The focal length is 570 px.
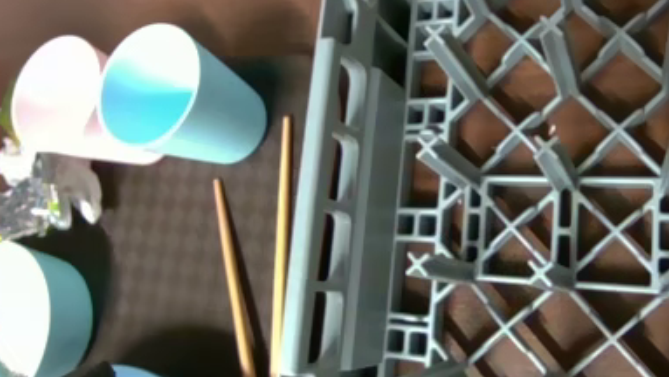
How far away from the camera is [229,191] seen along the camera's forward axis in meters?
0.406

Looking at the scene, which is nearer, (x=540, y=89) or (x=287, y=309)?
(x=287, y=309)

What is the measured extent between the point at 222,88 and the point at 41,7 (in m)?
0.306

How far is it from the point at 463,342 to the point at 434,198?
84mm

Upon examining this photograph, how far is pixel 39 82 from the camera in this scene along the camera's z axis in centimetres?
40.5

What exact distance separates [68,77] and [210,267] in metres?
0.156

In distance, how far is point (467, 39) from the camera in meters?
0.338

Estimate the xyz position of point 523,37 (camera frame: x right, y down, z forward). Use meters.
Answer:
(0.107, -0.086, 0.310)

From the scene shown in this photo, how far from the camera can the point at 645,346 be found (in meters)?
0.263

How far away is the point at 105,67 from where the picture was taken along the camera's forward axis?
1.179 feet

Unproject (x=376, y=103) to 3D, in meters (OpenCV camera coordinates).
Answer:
(0.024, -0.046, 0.308)

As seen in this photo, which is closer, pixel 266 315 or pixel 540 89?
pixel 540 89

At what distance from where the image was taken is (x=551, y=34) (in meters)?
0.235

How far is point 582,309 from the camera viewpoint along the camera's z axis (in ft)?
0.911

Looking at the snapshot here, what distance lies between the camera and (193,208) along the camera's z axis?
0.419 metres

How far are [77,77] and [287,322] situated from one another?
241mm

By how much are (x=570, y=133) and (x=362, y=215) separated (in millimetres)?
122

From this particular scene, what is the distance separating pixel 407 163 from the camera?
1.093 ft

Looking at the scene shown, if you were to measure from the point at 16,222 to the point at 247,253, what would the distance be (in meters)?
0.175

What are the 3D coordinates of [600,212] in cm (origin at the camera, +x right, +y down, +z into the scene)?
(13.7, 1.2, 27.6)

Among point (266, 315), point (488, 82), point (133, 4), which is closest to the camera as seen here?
point (488, 82)

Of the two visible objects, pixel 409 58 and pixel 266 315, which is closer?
pixel 409 58

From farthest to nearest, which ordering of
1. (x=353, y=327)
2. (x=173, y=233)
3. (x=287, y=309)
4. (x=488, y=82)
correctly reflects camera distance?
(x=173, y=233), (x=488, y=82), (x=353, y=327), (x=287, y=309)
